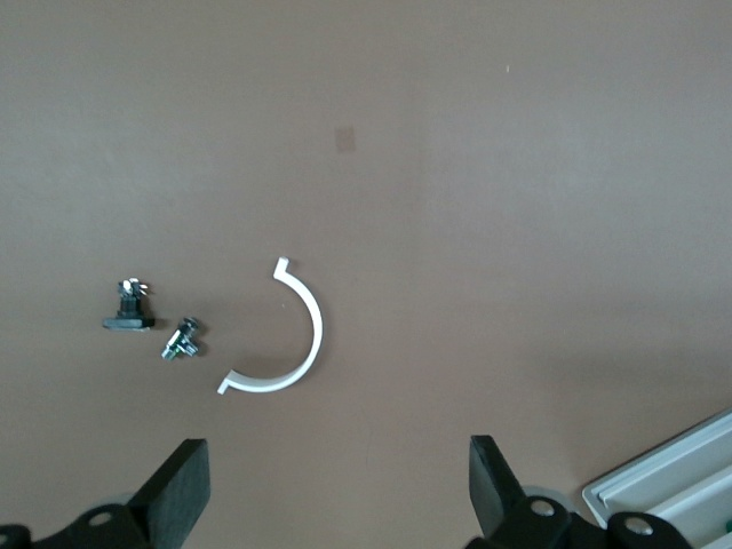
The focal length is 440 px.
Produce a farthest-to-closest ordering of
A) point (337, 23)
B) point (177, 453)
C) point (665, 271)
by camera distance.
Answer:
point (665, 271), point (337, 23), point (177, 453)

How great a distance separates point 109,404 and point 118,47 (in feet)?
1.497

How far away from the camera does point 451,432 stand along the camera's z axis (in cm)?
59.4

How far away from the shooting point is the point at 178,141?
54.8cm

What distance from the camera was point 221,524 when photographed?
0.613 meters

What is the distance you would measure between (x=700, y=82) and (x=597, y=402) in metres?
0.418

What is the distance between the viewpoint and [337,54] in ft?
1.751

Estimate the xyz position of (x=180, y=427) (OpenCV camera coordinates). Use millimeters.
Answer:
(-256, 200, 595)

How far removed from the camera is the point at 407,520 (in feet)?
2.005

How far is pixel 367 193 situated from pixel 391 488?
39.9 cm

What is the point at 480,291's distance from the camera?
1.869 ft

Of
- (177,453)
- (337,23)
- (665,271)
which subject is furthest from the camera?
(665,271)

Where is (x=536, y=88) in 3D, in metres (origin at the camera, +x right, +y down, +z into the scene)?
(0.204, -0.233, 0.538)

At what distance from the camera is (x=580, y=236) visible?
560 mm

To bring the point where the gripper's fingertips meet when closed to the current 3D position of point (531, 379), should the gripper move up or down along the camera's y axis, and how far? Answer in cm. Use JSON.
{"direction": "down", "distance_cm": 7.0}

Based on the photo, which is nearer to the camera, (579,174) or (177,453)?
(177,453)

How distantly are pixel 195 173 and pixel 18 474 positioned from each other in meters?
0.482

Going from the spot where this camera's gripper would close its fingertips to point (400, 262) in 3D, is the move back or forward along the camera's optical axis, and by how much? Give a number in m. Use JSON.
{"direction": "forward", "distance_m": 0.402}

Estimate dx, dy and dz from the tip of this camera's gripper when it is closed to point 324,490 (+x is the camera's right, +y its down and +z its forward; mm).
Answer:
(-52, 227, 442)

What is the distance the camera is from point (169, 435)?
1.957 ft

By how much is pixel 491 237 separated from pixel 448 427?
0.258 metres

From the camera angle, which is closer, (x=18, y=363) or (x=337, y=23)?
(x=337, y=23)

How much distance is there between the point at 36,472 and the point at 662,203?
2.970 feet

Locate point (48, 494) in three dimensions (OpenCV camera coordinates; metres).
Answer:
(-0.444, 0.298, 0.609)

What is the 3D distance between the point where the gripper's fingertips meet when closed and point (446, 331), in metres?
0.427

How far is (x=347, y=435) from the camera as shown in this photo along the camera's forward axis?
0.595 m

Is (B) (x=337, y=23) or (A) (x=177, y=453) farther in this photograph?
(B) (x=337, y=23)
